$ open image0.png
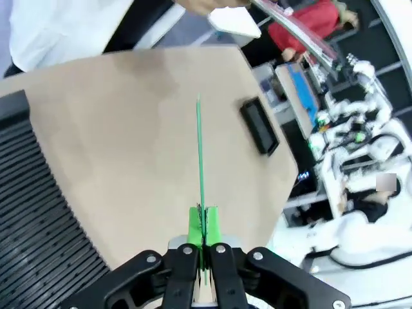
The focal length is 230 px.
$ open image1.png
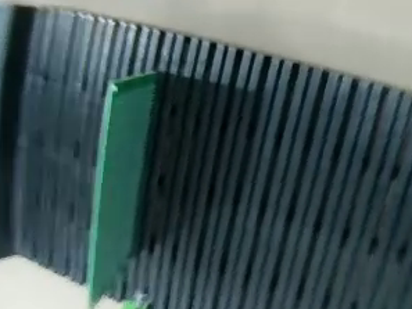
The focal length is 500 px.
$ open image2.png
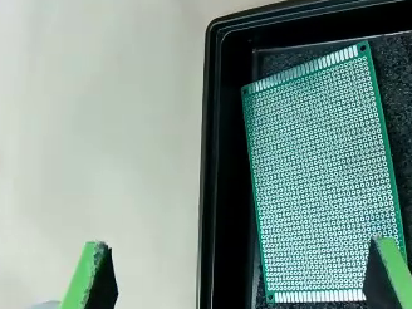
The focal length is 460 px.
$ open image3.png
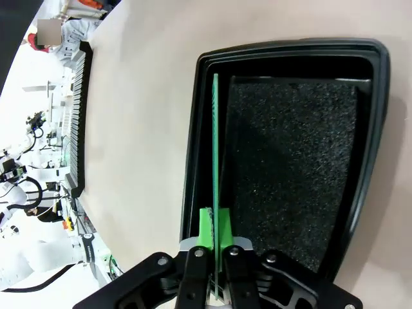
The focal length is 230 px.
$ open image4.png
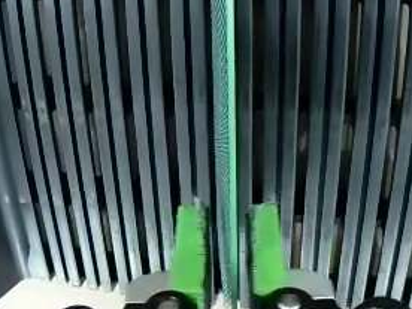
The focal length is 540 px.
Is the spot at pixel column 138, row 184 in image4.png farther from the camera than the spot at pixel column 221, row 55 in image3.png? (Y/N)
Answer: Y
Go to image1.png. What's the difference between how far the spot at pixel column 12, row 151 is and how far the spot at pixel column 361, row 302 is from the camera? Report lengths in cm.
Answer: 7.1 centimeters
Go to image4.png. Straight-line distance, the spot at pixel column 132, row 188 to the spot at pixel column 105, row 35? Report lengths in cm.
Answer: 6.2 centimeters
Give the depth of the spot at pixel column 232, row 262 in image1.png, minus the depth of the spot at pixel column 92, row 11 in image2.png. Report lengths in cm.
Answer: -9.2 centimeters
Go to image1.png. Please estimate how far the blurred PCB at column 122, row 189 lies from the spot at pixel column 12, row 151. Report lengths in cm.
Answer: 11.0 centimeters
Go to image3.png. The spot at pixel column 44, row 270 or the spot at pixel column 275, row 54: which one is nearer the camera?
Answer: the spot at pixel column 275, row 54
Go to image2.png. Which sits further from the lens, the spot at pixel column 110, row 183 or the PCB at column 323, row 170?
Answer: the spot at pixel column 110, row 183
